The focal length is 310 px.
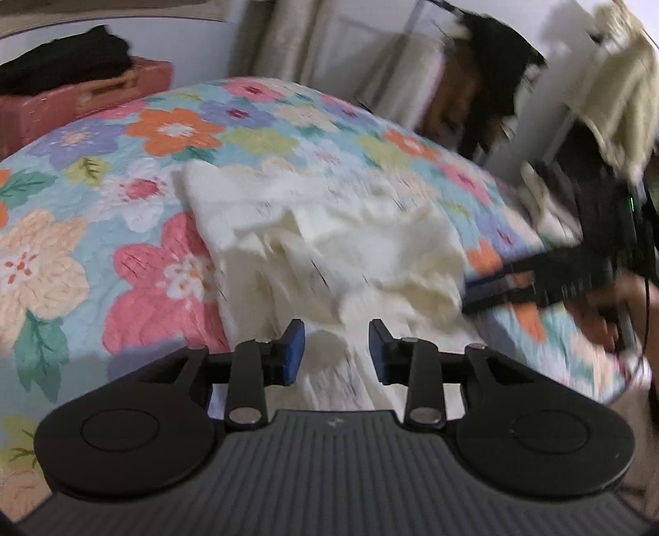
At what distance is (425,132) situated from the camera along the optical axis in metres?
1.139

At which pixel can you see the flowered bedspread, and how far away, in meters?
(82, 256), 0.207 meters

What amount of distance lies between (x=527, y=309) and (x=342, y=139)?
18.71 inches

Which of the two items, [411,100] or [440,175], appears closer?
[440,175]

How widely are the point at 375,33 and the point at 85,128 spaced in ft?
4.584

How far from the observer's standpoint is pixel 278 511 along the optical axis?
3.6cm

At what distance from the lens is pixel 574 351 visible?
34.9 centimetres

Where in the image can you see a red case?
(82, 103)

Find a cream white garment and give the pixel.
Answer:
(330, 248)

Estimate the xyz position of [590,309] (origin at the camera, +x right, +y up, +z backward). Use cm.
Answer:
(24.5, -5.1, -21.5)

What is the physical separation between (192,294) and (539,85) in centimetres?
164.5

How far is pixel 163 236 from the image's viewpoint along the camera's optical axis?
0.844 ft

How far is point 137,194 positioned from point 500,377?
1.151 feet

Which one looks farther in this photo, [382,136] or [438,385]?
[382,136]

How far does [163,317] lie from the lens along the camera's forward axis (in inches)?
8.07

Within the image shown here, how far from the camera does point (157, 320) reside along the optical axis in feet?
0.662

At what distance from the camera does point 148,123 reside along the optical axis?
398 mm

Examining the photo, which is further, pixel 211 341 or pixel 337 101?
pixel 337 101

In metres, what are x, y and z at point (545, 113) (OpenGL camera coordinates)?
(1.050, 0.703, -1.134)

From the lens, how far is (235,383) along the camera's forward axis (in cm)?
7.2
